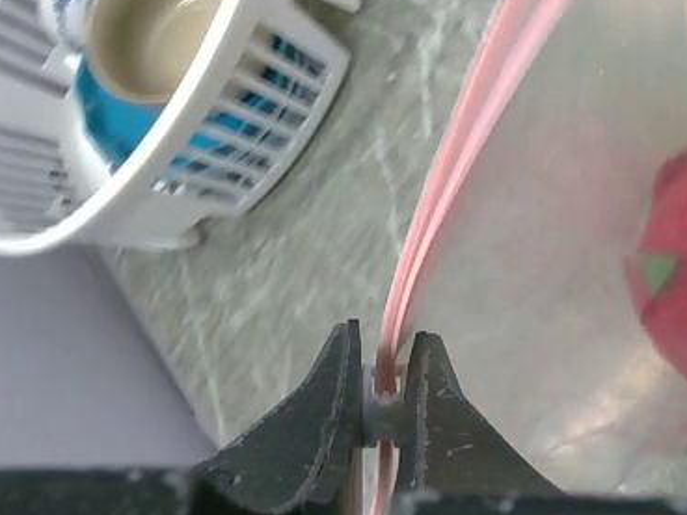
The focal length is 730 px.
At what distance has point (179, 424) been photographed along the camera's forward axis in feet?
2.243

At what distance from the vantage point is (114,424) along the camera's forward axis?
0.637 meters

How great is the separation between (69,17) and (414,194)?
0.361m

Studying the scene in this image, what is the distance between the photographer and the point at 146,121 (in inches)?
22.93

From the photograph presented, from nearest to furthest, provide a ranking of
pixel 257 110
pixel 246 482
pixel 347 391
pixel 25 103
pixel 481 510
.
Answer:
pixel 481 510 < pixel 246 482 < pixel 347 391 < pixel 257 110 < pixel 25 103

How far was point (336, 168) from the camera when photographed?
60.8cm

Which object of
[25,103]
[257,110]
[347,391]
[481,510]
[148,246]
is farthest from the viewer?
[25,103]

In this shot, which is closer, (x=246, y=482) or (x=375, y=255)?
(x=246, y=482)

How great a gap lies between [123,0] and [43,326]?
0.981 feet

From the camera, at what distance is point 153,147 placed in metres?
0.497

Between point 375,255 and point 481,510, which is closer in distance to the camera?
point 481,510

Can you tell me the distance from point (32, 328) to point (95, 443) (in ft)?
0.449

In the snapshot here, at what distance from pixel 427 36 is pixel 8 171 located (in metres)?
0.415

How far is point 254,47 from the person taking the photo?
51.2 centimetres

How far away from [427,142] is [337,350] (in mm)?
448

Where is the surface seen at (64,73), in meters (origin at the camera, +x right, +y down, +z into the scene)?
(-0.282, -0.188, 0.776)

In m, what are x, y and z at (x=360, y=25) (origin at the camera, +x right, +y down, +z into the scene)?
(0.015, -0.196, 0.616)

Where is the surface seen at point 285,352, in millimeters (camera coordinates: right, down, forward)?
(-46, 78, 609)

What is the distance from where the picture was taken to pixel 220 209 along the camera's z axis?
2.045ft

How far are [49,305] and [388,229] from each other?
35.6 cm

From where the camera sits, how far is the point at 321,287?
0.598 meters

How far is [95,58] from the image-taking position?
1.890 ft

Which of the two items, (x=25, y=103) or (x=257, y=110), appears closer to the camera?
(x=257, y=110)
